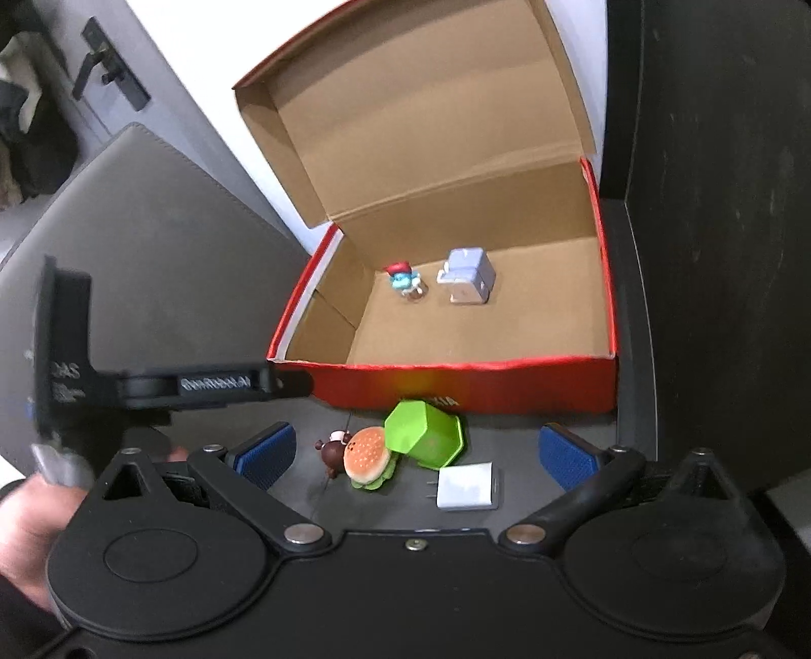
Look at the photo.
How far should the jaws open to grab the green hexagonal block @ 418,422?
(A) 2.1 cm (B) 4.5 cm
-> (B) 4.5 cm
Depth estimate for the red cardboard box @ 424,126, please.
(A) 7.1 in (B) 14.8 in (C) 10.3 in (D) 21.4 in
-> (C) 10.3 in
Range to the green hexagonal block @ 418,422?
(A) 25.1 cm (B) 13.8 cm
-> (A) 25.1 cm
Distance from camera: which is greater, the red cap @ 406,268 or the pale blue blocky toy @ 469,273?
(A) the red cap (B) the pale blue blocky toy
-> (A) the red cap
